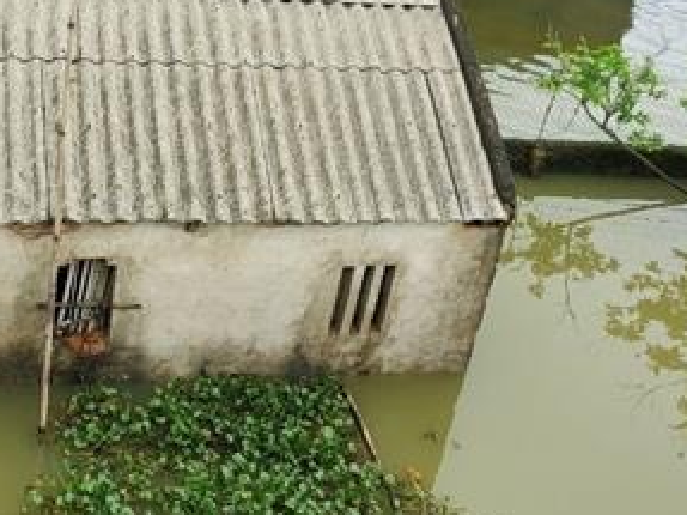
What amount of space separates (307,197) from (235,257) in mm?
617

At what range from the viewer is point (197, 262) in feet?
25.0

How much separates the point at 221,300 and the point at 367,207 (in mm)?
1171

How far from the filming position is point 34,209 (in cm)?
703

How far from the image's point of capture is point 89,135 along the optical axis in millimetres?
7367

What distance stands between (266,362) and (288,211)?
127cm

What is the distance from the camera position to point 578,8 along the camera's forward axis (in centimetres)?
1690

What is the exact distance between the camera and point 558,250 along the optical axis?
1142 cm

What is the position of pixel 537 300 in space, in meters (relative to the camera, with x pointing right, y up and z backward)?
(1.70, -0.37, -10.56)

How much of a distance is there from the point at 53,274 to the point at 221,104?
1623mm

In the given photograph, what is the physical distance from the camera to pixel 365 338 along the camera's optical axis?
8.41 meters

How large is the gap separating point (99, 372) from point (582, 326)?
14.7 feet

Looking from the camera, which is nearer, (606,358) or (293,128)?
(293,128)

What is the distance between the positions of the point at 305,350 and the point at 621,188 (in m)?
5.43

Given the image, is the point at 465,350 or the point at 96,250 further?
the point at 465,350

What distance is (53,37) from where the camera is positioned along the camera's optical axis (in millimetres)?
7703

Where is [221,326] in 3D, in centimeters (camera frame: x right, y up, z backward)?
(-84, -47, -799)

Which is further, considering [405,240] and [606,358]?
[606,358]

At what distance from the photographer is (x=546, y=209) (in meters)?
11.9

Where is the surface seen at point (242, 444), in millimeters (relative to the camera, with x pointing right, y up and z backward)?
(-666, -1218, -7704)

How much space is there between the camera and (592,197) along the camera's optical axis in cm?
1227
